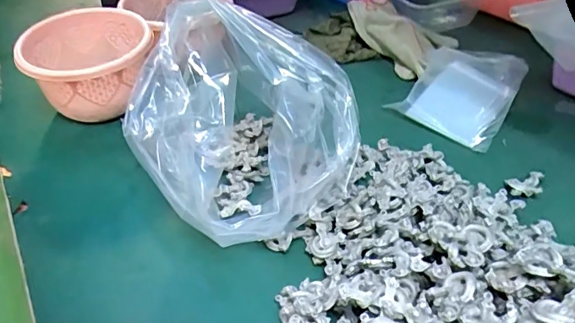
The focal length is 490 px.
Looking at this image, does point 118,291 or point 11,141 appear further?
point 11,141

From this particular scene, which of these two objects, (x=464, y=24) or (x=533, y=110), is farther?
(x=464, y=24)

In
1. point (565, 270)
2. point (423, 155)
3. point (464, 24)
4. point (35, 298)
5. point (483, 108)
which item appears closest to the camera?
point (565, 270)

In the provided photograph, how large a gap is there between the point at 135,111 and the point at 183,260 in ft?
0.452

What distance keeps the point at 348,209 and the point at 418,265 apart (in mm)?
93

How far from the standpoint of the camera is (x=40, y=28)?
55.4 centimetres

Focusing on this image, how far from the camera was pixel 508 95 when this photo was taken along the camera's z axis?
590mm

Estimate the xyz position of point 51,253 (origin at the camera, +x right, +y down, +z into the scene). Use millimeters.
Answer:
(-203, 79, 404)

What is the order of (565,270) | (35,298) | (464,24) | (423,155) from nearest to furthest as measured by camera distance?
(565,270) → (35,298) → (423,155) → (464,24)

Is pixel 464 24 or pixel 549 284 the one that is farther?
pixel 464 24

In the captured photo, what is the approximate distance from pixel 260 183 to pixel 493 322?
0.850 ft

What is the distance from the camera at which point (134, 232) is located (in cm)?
43.9

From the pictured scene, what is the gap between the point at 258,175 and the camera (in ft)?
1.589

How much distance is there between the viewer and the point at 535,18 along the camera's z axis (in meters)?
0.593

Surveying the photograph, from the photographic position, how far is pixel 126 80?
0.524 m

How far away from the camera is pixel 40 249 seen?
1.327 ft

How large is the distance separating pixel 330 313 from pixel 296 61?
19.8cm

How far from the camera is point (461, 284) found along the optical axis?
0.311 m

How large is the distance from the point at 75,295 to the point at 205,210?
123 mm

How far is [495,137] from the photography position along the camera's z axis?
1.815ft

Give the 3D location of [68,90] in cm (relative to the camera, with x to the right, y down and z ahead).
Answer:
(-23.5, -7.7, 50.2)

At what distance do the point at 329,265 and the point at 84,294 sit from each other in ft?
0.649

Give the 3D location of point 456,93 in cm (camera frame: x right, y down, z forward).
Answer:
(19.6, -8.0, 58.5)
